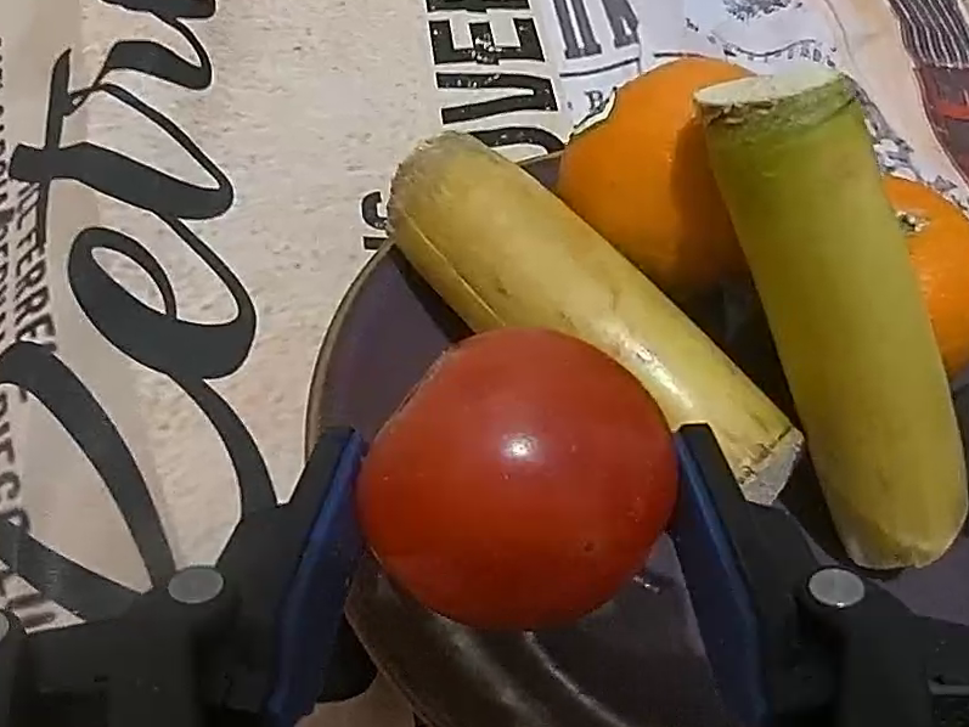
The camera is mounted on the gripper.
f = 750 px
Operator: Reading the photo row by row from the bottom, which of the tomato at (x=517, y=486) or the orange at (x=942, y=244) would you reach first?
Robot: The tomato
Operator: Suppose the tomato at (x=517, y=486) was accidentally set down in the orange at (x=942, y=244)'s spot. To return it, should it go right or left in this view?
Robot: Left
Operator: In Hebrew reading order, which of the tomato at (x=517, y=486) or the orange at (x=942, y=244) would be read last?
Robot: The tomato
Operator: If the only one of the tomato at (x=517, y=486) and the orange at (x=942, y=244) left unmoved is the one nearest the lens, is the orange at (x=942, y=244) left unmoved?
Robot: No
